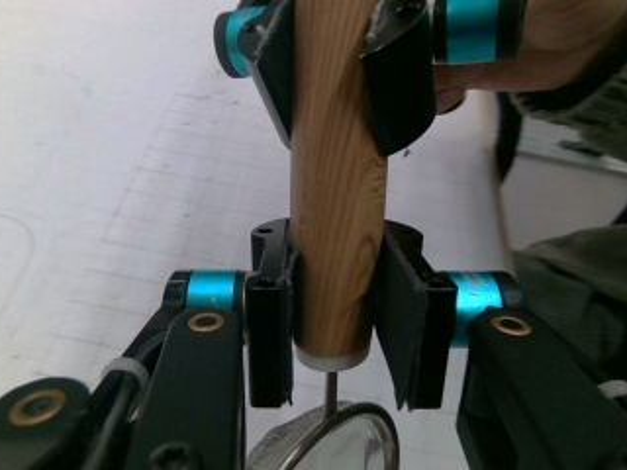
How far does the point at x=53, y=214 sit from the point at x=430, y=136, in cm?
About 26.7 centimeters

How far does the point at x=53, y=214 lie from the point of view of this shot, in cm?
About 24.8 centimeters

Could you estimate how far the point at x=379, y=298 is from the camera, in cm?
About 9.6 centimeters

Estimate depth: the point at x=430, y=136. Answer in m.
About 0.331 meters

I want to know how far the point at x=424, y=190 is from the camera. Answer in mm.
About 298 millimeters

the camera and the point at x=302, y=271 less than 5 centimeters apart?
No

